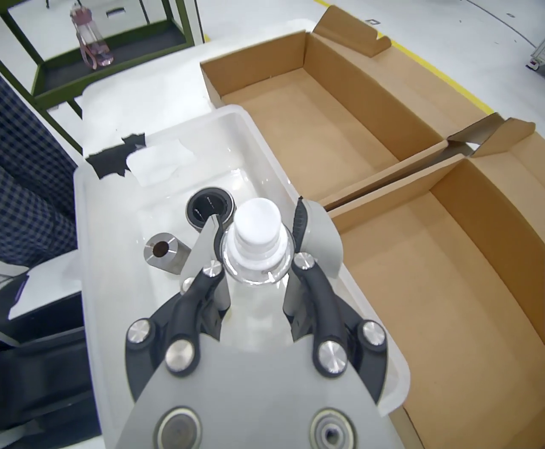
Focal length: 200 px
Q: Measure longest side of the blank-looking white label. [cm]
A: Around 7.4 centimeters
Q: distance from camera to the blank-looking white label (cm)?
A: Around 24.8 centimeters
Q: So how far away from us is the metal cylinder in this picture (cm)?
A: Around 22.6 centimeters
Q: What is the true 3D distance from the blank-looking white label @ (160, 162) to the metal cylinder @ (164, 254) (cm)?
A: Around 11.3 centimeters
